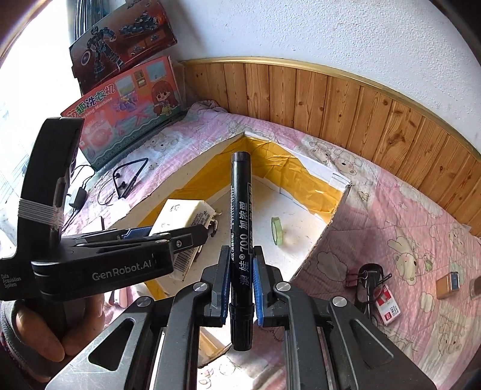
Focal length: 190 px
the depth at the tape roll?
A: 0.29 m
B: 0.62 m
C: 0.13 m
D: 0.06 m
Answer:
A
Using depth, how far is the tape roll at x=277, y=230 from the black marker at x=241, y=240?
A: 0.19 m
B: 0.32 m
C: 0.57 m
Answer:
A
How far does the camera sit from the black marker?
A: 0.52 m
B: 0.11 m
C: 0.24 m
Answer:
B
